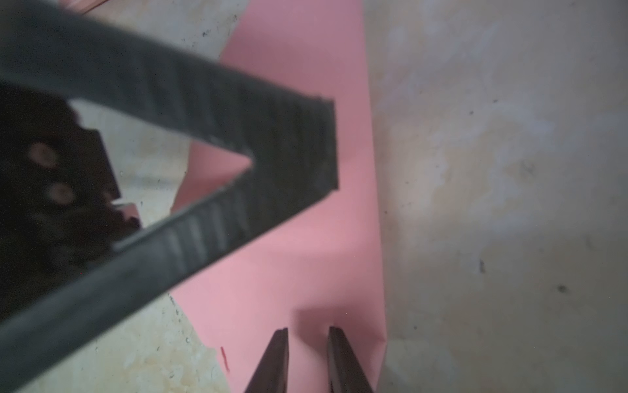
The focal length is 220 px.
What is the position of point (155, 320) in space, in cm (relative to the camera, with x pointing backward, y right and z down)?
(-15.6, -11.0, 7.4)

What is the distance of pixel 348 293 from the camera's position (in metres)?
0.10

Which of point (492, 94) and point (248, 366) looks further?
point (248, 366)

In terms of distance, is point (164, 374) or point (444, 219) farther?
point (164, 374)

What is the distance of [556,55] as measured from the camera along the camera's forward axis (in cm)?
7.3

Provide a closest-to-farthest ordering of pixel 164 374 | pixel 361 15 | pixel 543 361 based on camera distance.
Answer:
pixel 543 361
pixel 361 15
pixel 164 374

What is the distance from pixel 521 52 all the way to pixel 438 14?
0.111 ft

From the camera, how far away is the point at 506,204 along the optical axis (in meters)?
0.07

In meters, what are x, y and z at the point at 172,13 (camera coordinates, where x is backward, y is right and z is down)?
(-0.180, -0.113, -0.149)

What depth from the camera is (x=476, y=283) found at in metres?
0.08

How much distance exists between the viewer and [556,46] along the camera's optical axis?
0.240 ft

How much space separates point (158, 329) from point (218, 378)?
0.06 metres

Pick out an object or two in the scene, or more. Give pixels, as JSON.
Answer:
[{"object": "paper", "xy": [306, 255]}]

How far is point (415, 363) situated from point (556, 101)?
0.10 meters

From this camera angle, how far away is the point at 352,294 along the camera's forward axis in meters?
0.10

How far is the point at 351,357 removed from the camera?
0.246ft

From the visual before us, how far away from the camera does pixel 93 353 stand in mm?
191
